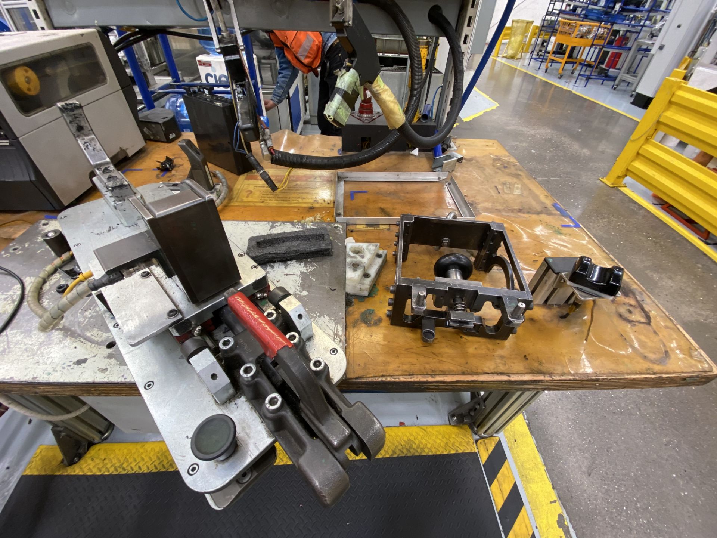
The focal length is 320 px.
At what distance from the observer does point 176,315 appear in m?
0.52

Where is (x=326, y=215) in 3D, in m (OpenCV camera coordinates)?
(-0.10, -0.17, 1.04)

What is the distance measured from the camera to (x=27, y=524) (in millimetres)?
987

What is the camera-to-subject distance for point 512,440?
1271 mm

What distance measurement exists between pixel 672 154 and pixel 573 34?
4.08 m

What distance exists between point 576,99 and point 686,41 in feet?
3.78

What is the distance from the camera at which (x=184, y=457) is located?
0.43 metres

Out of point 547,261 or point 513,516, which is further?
point 513,516

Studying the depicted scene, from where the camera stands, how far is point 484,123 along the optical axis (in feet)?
12.7

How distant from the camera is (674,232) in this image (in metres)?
2.27

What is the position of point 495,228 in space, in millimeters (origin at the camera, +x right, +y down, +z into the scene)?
(347, -103, 813)

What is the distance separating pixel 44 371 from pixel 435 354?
0.77 meters

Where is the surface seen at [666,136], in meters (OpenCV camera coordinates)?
(2.84, -1.22, 2.96)

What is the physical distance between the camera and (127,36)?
1.23 meters

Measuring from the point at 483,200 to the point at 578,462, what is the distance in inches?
42.2

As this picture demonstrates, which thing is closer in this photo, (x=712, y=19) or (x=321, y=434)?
(x=321, y=434)

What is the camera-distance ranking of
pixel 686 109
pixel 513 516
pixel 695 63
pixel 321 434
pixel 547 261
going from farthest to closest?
pixel 695 63
pixel 686 109
pixel 513 516
pixel 547 261
pixel 321 434

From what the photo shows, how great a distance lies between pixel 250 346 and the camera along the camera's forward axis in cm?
50

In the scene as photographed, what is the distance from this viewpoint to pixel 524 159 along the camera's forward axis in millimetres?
3123

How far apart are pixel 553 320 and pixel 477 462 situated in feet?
2.33

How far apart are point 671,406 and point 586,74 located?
259 inches

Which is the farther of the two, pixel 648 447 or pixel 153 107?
pixel 153 107

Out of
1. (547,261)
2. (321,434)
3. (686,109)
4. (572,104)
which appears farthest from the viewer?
(572,104)
